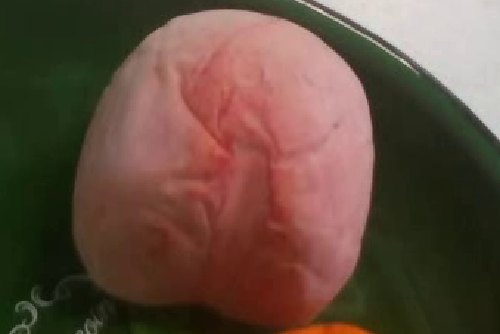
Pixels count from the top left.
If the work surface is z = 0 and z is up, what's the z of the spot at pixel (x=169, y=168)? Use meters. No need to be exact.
0.05

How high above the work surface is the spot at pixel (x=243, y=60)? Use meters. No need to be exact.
0.06

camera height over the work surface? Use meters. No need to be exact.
0.20

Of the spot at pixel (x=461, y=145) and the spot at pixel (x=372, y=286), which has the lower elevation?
spot at pixel (x=372, y=286)

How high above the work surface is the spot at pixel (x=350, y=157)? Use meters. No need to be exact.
0.05

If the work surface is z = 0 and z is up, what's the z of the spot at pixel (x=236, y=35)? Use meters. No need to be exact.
0.06

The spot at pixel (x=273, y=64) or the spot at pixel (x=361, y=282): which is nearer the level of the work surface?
spot at pixel (x=361, y=282)

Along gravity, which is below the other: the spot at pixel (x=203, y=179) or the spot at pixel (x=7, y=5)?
spot at pixel (x=7, y=5)

